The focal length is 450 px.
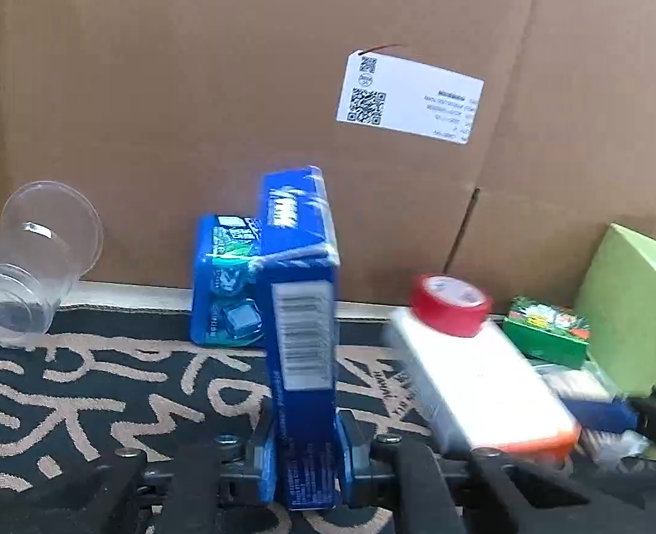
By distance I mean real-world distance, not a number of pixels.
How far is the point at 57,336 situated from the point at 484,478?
211 mm

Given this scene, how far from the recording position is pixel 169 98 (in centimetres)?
21.4

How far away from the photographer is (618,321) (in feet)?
0.926

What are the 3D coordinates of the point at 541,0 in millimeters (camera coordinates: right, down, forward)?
(128, -163, 217)

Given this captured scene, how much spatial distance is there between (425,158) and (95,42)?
195mm

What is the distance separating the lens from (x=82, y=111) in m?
0.205

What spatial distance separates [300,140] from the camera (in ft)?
0.789

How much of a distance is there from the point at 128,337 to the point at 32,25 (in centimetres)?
17.7

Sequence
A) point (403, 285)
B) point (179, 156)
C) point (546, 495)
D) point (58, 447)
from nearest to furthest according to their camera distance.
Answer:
point (546, 495)
point (58, 447)
point (179, 156)
point (403, 285)

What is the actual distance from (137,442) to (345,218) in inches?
6.74

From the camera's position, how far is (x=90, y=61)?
0.193m

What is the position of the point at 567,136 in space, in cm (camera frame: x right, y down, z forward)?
(16.3, -9.2, 27.0)

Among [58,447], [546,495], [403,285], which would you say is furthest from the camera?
[403,285]

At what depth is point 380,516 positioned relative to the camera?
161 millimetres

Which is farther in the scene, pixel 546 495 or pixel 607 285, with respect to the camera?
pixel 607 285

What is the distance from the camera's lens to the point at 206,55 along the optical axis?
20.6cm

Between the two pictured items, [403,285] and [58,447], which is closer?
[58,447]

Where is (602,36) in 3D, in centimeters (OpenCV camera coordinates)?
(18.2, -15.8, 23.4)

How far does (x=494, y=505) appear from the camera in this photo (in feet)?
0.238

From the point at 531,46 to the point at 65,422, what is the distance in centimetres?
31.5

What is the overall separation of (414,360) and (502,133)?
0.151 m

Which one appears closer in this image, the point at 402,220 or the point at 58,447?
the point at 58,447

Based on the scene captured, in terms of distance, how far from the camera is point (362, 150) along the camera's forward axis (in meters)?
0.250
